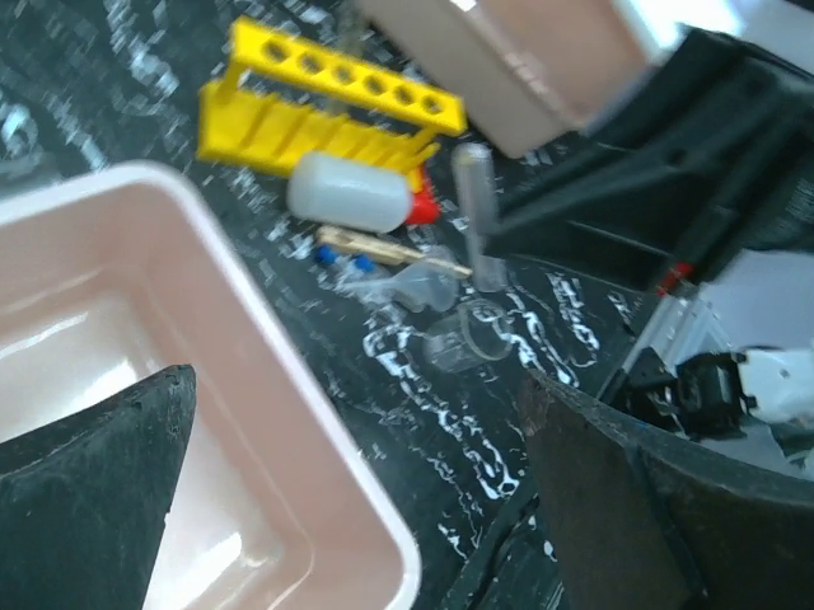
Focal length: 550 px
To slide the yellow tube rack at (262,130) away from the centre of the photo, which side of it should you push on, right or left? right
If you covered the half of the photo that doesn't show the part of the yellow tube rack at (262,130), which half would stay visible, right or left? left
